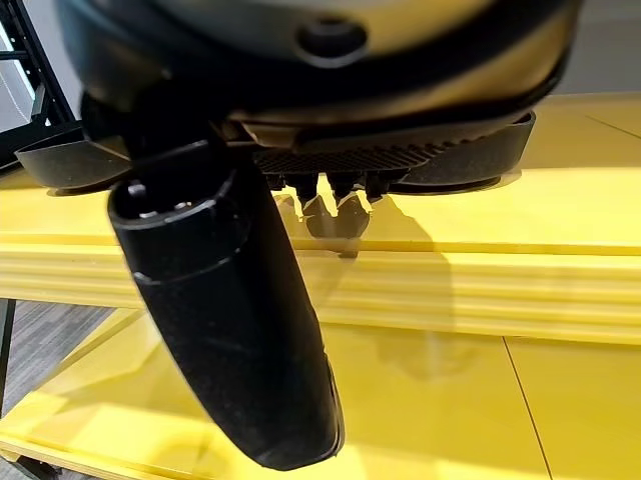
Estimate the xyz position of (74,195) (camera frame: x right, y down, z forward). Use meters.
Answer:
(-0.230, -0.049, 0.279)

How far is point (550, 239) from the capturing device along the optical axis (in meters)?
0.138

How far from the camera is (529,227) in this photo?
0.483ft

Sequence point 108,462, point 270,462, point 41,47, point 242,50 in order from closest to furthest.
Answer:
1. point 242,50
2. point 270,462
3. point 108,462
4. point 41,47

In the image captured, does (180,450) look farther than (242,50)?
Yes

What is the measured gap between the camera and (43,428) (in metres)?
0.484

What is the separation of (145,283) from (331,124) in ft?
0.145

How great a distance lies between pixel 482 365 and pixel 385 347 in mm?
145

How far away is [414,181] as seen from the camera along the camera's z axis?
183mm

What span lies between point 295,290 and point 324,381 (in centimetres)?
2.6

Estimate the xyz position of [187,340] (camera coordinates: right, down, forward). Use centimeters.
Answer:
(-2.6, 1.8, 5.9)

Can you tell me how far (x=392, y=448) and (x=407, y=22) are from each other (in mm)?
455

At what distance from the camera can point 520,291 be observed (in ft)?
0.445

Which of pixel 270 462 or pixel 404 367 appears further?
pixel 404 367

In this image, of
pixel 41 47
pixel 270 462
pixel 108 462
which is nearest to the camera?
pixel 270 462

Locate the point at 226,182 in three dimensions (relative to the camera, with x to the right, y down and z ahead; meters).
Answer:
(-0.017, -0.012, 0.054)

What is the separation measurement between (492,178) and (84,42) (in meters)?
0.210

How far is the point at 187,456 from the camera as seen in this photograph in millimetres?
417

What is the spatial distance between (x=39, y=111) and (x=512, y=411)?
1.010m

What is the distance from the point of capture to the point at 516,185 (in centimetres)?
18.8

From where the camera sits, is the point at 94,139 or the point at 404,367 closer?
the point at 94,139

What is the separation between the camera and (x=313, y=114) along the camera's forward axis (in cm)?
5.3

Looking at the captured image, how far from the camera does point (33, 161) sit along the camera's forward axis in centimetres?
26.8
